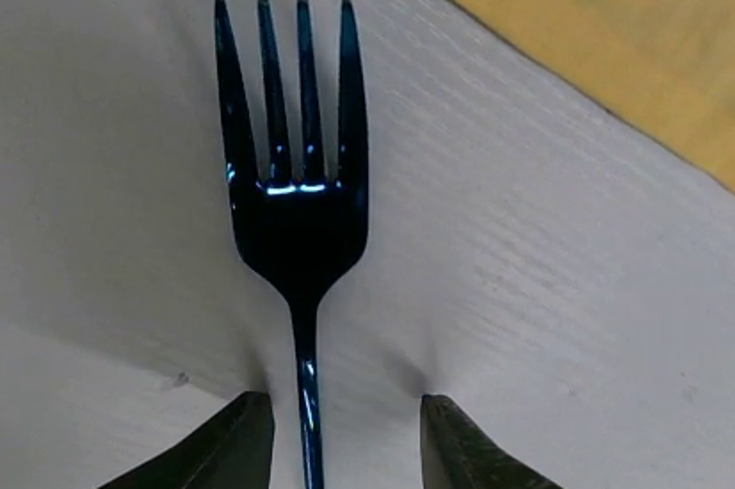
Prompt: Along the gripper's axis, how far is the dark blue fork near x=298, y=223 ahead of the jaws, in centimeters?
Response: Close to 1.0 centimeters.

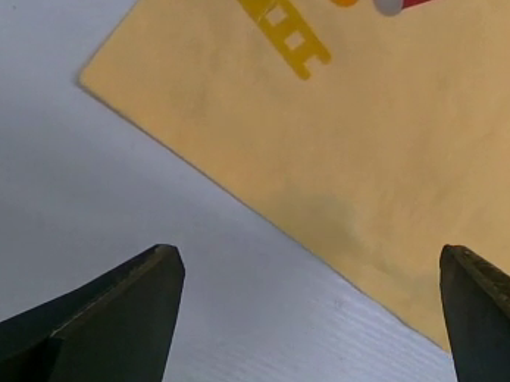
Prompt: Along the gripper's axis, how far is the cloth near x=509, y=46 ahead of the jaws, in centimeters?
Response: Close to 8.0 centimeters.

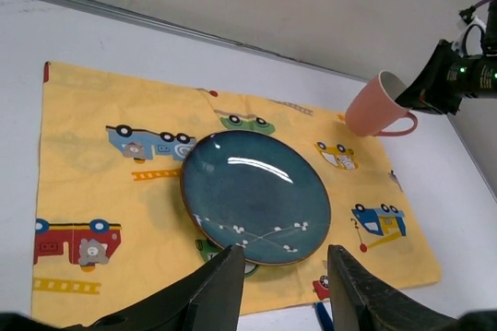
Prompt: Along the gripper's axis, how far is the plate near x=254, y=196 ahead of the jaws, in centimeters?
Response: Close to 24.9 centimeters.

